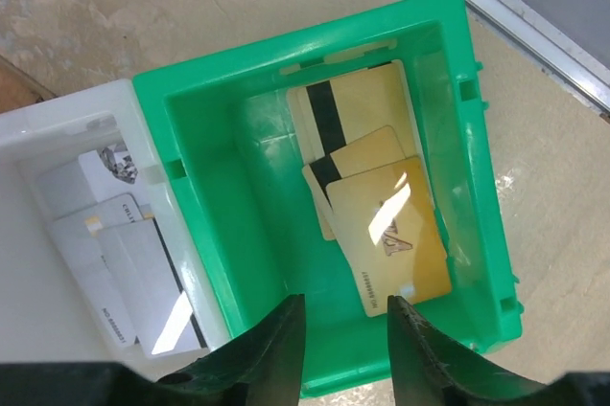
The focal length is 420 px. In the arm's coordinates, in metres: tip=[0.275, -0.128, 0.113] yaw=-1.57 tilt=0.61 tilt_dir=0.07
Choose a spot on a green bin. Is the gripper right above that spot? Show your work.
Green bin: pixel (348, 45)
Spot straight below the gripper: (356, 249)
Error right in the picture ≈ 0.000 m
Error up in the picture ≈ 0.091 m
Picture right, in the arm's axes = (cos(yaw), sin(yaw)) = (cos(-1.57), sin(-1.57)) = (0.001, -1.000)
Picture up, in the arm's axes = (-sin(yaw), cos(yaw)) = (1.000, 0.001)
Move = error right × picture right + error up × picture up = 0.000 × (0.001, -1.000) + 0.091 × (1.000, 0.001) = (0.091, 0.000) m
New position = tip + move = (0.275, -0.128) + (0.091, 0.000) = (0.366, -0.128) m
Length of the move = √(0.091² + 0.000²) = 0.091 m
Lined up (within 0.02 m)? 0.091 ≥ 0.02, so no
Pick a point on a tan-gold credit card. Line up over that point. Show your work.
Tan-gold credit card: pixel (382, 217)
Spot straight below the gripper: (356, 249)
Error right in the picture ≈ 0.015 m
Error up in the picture ≈ 0.018 m
Picture right, in the arm's axes = (cos(yaw), sin(yaw)) = (cos(-1.57), sin(-1.57)) = (0.001, -1.000)
Picture up, in the arm's axes = (-sin(yaw), cos(yaw)) = (1.000, 0.001)
Move = error right × picture right + error up × picture up = 0.015 × (0.001, -1.000) + 0.018 × (1.000, 0.001) = (0.018, -0.015) m
New position = tip + move = (0.275, -0.128) + (0.018, -0.015) = (0.293, -0.143) m
Length of the move = √(0.018² + (-0.015)²) = 0.023 m
Lined up already (within 0.02 m)? 0.023 ≥ 0.02, so no
